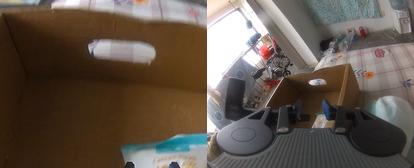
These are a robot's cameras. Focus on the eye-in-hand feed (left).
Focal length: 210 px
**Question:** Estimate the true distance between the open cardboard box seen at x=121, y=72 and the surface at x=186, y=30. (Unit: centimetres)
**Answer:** 10.3

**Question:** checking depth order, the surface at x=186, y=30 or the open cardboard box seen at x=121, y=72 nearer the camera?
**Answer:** surface at x=186, y=30

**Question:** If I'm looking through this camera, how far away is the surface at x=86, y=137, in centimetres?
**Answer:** 24.5

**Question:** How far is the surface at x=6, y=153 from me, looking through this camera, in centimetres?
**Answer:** 22.6

